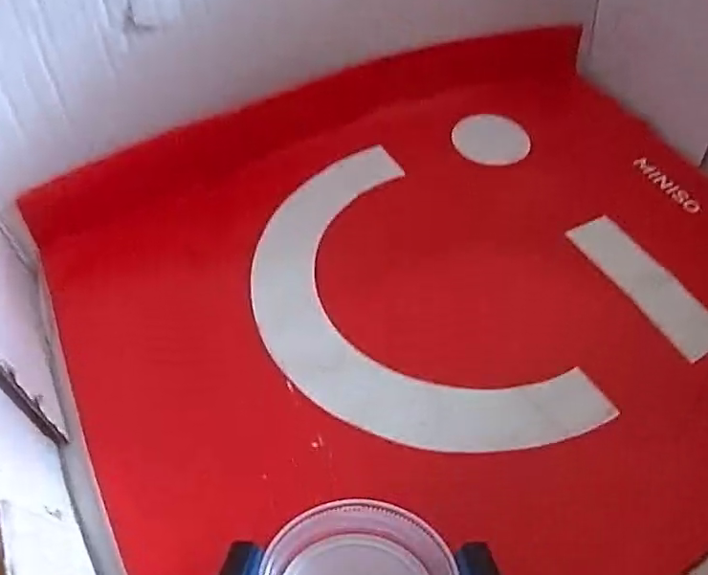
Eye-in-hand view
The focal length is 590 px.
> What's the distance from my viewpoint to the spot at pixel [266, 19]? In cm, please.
approximately 19.5 cm
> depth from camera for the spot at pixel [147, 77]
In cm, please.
approximately 18.6 cm
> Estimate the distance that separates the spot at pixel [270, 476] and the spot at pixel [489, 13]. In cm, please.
approximately 20.8 cm
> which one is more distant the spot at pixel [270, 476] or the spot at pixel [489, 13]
the spot at pixel [489, 13]
